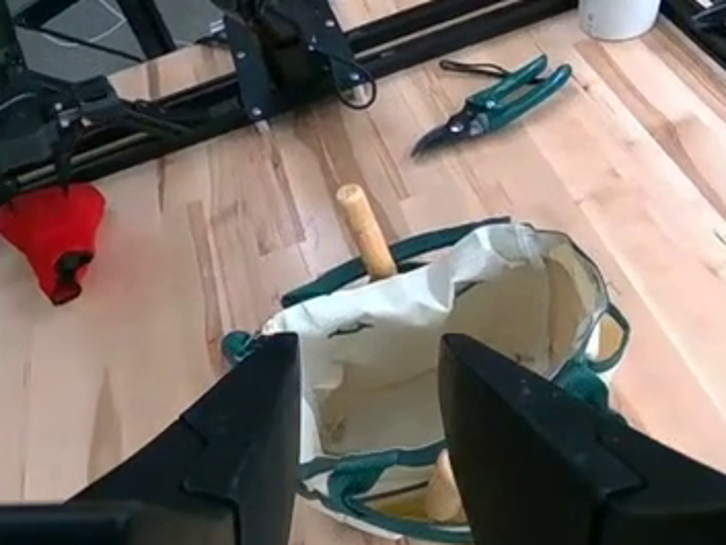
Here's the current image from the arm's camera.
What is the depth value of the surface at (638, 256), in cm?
It's about 52.0 cm away.

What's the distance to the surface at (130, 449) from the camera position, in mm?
It's about 509 mm away.

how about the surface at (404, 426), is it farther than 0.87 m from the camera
no

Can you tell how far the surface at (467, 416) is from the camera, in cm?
That's 9.3 cm.

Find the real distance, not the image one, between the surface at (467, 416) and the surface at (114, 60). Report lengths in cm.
About 234.0 cm, straight-line.

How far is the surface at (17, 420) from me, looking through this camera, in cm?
Its depth is about 54.4 cm.

